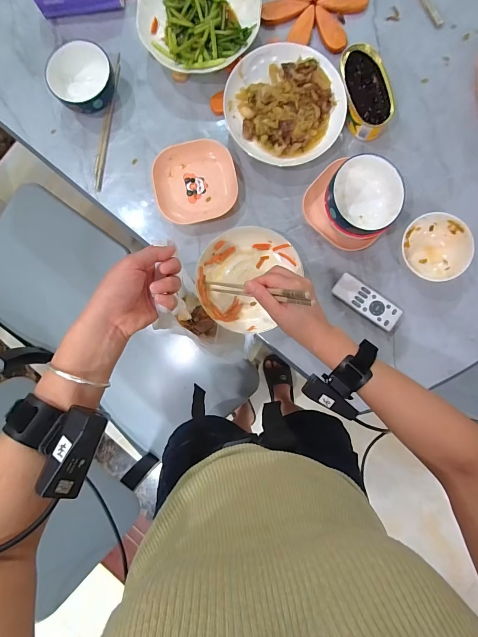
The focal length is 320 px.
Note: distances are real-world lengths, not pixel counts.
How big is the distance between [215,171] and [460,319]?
0.503 meters

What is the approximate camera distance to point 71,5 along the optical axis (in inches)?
22.87

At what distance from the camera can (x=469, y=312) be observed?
55.3cm

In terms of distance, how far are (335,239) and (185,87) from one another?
0.394m

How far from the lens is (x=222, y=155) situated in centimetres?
56.4

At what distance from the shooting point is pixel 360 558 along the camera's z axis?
207 millimetres

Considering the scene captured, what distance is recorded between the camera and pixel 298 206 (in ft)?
1.846

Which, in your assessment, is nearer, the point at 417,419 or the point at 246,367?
the point at 417,419

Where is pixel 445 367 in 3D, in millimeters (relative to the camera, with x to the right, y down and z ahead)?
(358, 84, 553)

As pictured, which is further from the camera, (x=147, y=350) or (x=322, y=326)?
(x=147, y=350)

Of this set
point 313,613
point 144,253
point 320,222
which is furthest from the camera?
point 320,222

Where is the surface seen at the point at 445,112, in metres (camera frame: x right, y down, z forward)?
(0.374, -0.373, 0.576)

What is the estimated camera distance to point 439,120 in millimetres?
576

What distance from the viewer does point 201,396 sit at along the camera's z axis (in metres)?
0.637

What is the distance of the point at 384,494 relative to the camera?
1.294 meters

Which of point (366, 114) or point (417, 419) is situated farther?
point (366, 114)

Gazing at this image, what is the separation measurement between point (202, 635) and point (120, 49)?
0.814 meters

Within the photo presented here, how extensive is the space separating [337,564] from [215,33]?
74.1 cm

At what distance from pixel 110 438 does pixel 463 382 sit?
1.216m

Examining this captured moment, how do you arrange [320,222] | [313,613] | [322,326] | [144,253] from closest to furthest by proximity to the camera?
[313,613] → [144,253] → [322,326] → [320,222]

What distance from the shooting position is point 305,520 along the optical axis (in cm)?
30.5

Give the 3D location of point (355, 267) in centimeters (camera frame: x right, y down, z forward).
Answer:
(20.5, -9.0, 55.8)

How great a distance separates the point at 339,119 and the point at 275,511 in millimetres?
591
